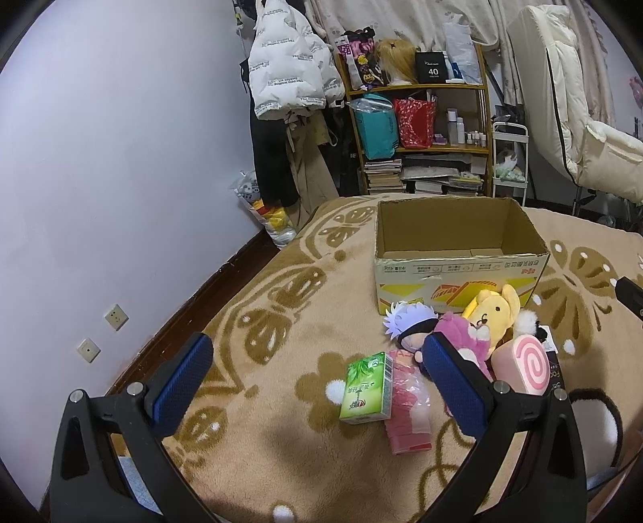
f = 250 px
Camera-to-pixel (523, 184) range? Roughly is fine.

85 cm

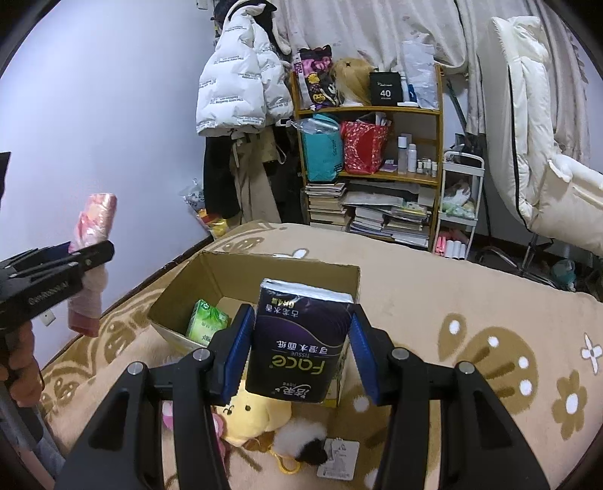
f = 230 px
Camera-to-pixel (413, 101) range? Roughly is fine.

77 cm

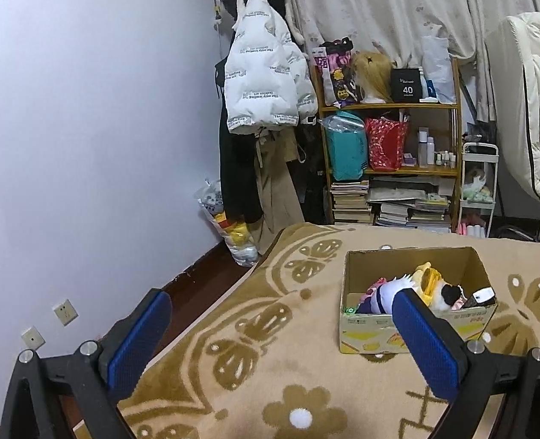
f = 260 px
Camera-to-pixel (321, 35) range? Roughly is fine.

118 cm

